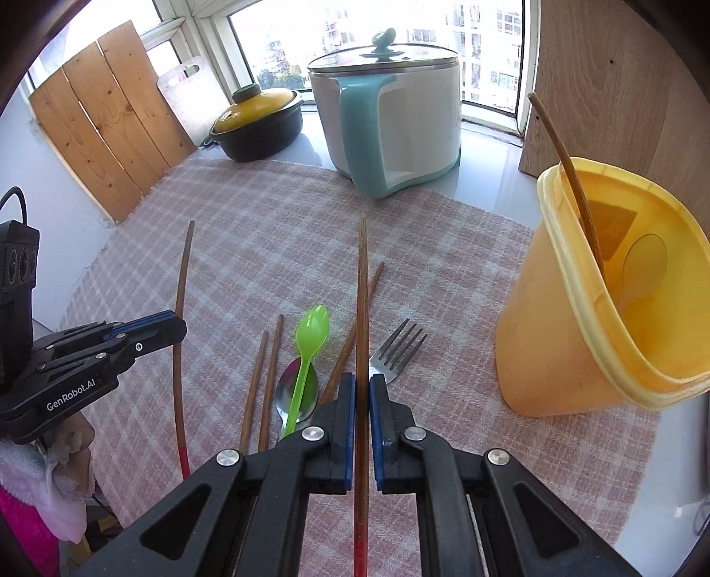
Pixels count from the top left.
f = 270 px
I want to know how far point (270,381) is from the camera.
(A) 10.1cm
(B) 4.9cm
(C) 20.8cm
(D) 2.4cm
=> (C)
depth from camera for point (398,383)
(A) 8.4cm
(B) 12.8cm
(C) 5.5cm
(D) 19.5cm
=> (D)
Which is at less depth: point (340,259) or point (485,293)?
(A) point (485,293)
(B) point (340,259)
=> (A)
Can you tell how far point (376,282) is from the camera?
(A) 11.0cm
(B) 23.6cm
=> (B)
How far would I have to move to get from point (262,173) to point (376,282) in a straight line?
(A) 16.1cm
(B) 46.3cm
(C) 27.3cm
(D) 78.5cm
=> (C)
